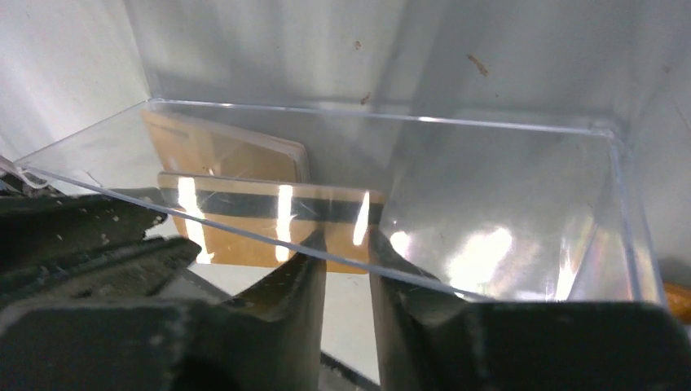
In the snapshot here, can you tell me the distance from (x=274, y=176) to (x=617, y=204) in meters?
0.116

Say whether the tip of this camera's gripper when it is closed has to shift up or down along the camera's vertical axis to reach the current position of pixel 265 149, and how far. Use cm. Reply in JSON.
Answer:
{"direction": "up", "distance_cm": 3.6}

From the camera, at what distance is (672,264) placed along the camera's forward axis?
0.103 m

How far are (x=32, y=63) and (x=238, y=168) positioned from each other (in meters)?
0.167

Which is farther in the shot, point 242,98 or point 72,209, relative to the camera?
point 242,98

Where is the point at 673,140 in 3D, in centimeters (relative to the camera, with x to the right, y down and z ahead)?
(7.9, -1.4, 8.4)

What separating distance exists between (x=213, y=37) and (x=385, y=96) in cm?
7.0

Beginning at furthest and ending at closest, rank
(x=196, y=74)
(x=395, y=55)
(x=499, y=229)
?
(x=196, y=74) → (x=499, y=229) → (x=395, y=55)

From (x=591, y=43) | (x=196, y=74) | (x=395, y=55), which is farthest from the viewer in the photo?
(x=196, y=74)

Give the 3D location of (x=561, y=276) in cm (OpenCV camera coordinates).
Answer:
(7.5, 2.8, 12.3)

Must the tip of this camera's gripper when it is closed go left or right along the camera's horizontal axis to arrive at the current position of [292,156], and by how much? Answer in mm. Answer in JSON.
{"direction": "left", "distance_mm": 22}

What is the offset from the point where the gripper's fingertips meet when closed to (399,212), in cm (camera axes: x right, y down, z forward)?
(2.1, -1.1, -0.7)

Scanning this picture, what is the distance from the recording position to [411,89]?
10.7cm

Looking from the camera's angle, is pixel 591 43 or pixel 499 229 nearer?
pixel 591 43

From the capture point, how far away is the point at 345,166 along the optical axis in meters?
0.140

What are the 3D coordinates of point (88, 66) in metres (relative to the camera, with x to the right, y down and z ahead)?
(-0.135, -0.068, 0.180)

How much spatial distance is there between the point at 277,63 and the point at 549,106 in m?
0.088

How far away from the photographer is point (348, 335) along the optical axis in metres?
0.235

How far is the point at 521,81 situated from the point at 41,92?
0.912ft

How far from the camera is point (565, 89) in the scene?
8.8 centimetres

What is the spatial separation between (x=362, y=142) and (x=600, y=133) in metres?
0.072

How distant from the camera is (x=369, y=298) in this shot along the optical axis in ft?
0.635

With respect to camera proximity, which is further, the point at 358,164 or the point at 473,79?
the point at 358,164

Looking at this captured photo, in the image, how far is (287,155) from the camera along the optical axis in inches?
5.54

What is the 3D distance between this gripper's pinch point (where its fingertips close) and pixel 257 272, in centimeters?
12.0

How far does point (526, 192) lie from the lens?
111 mm

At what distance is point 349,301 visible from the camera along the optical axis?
8.11 inches
